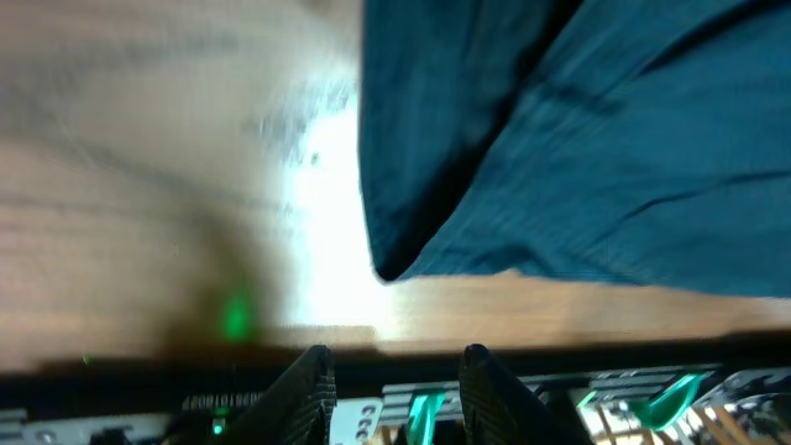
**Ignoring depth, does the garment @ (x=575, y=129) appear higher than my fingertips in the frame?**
Yes

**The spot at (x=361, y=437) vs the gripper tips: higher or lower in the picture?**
Lower

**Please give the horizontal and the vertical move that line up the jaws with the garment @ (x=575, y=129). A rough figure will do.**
7 centimetres to the right, then 4 centimetres up

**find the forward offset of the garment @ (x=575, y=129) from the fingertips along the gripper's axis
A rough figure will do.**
Roughly 9 centimetres

